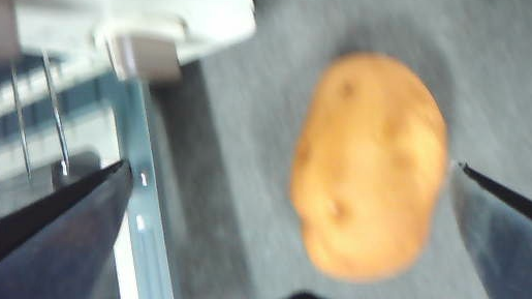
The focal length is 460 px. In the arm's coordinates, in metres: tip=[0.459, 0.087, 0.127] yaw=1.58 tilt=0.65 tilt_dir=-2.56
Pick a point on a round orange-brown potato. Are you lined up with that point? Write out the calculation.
Round orange-brown potato: at (370, 161)
Going straight down, the gripper lands at: (351, 169)
Gap right in the image ≈ 0.007 m
Gap up in the image ≈ 0.004 m
Image right, in the arm's axes = (cos(yaw), sin(yaw)) = (cos(1.58), sin(1.58)) = (-0.009, 1.000)
Image up, in the arm's axes = (-sin(yaw), cos(yaw)) = (-1.000, -0.009)
Move = gap right × image right + gap up × image up = 0.007 × (-0.009, 1.000) + 0.004 × (-1.000, -0.009) = (-0.004, 0.007) m
New position = tip + move = (0.459, 0.087) + (-0.004, 0.007) = (0.455, 0.094) m
Distance to move = √((-0.004)² + 0.007²) = 0.008 m
Lined up (within 0.02 m)? 0.008 < 0.02, so yes
